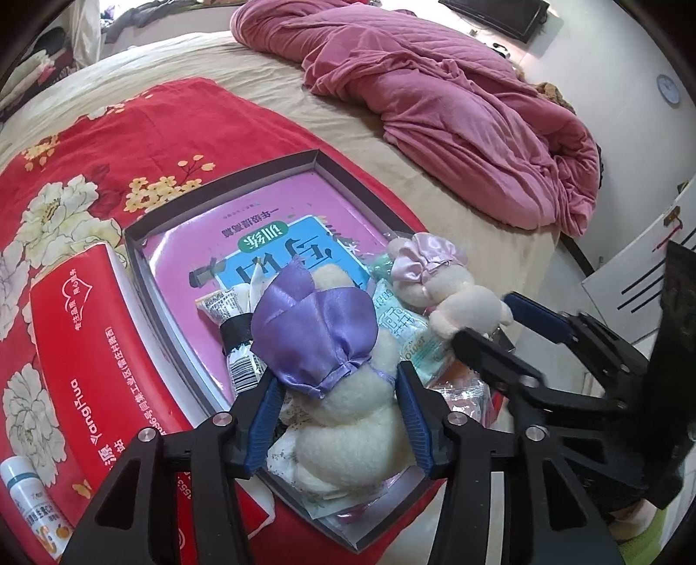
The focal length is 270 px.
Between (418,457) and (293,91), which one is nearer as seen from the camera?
(418,457)

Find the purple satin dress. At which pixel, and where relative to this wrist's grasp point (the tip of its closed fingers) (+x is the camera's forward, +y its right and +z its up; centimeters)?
(324, 360), offset (-3.6, -0.7, 1.2)

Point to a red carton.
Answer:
[87,347]

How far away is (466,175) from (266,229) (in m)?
0.295

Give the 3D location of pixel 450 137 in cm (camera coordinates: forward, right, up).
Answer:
(32.6, 15.9, 23.9)

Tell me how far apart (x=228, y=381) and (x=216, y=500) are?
140 mm

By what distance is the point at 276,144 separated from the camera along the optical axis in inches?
12.15

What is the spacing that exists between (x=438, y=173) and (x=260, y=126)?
0.275 m

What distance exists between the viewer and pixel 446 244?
185mm

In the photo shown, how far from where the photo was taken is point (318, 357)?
0.095 metres

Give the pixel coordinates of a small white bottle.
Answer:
(34, 499)

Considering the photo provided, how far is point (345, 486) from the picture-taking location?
0.307 feet

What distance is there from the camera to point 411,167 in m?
0.371

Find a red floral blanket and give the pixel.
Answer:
(144, 113)

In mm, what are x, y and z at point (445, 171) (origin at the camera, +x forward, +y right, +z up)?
(346, 151, 188)

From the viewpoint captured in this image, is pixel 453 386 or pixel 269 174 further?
pixel 269 174

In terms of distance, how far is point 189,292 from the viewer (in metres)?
0.190

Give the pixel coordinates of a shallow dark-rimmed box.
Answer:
(304, 157)

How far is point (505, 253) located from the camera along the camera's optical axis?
34.9 cm

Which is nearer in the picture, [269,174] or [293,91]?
[269,174]

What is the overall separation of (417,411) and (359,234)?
0.209 metres

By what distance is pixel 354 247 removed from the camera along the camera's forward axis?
0.255m
